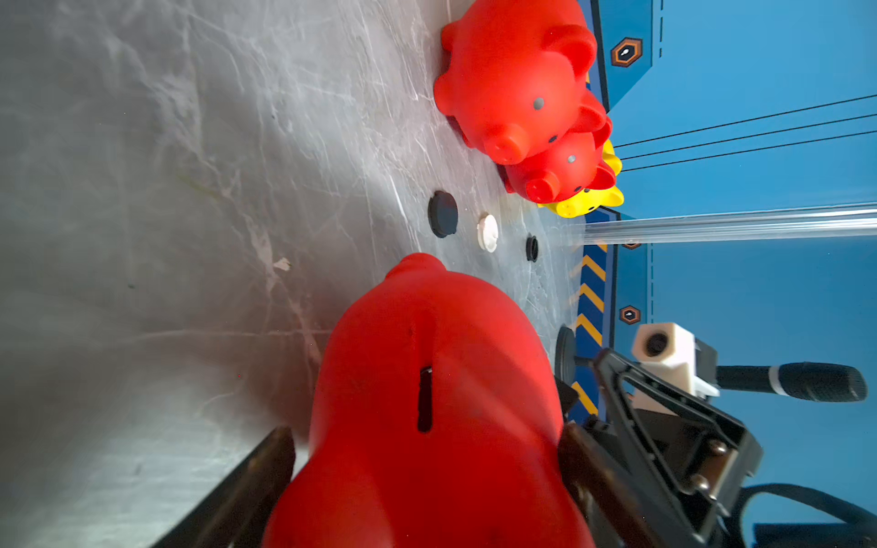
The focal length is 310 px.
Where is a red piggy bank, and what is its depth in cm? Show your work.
Location: (516, 96)
Endpoints: (434, 89), (587, 70)
Size in the image = √((587 - 434)² + (89 - 70)²) = 154 px
Physical size ≈ 10.7 cm
Depth = focal length × physical size / size in the image = 310 × 10.7 / 154 = 21.5 cm
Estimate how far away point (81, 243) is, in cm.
9.3
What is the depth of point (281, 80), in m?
0.142
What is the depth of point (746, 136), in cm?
55.8
